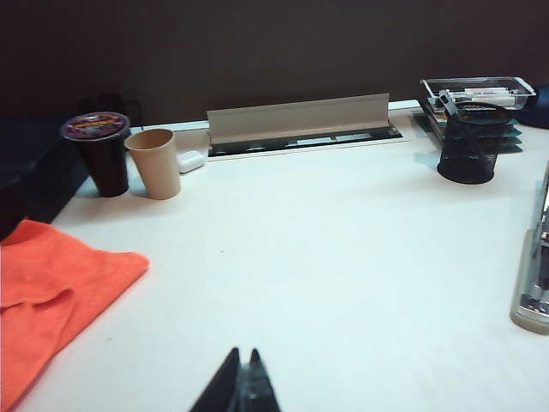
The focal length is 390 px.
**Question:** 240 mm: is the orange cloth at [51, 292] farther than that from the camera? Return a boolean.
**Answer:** True

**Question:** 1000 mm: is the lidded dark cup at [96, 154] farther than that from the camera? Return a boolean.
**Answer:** False

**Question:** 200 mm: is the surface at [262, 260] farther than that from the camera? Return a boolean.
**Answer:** True

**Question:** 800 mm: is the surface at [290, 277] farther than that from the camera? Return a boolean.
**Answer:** False

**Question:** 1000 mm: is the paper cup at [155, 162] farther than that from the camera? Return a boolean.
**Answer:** False

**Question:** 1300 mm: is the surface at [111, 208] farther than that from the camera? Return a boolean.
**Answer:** False

